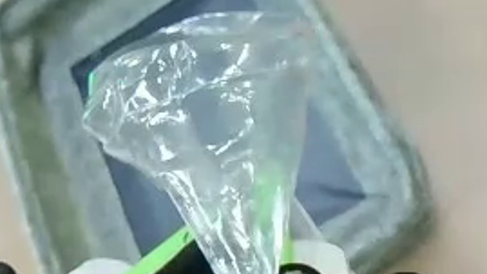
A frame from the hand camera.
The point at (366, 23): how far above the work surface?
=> 0.0 centimetres
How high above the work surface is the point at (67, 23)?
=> 2.1 centimetres
